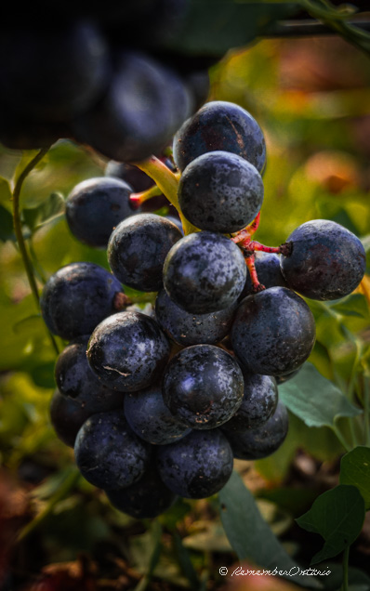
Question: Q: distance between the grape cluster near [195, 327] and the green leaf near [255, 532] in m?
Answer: about 0.068 m

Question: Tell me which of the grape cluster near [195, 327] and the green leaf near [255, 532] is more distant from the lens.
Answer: the green leaf

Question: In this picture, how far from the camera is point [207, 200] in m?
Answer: about 0.126 m

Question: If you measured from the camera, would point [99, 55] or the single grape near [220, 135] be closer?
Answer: point [99, 55]

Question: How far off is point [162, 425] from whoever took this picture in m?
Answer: about 0.144 m

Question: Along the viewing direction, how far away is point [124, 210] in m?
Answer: about 0.166 m

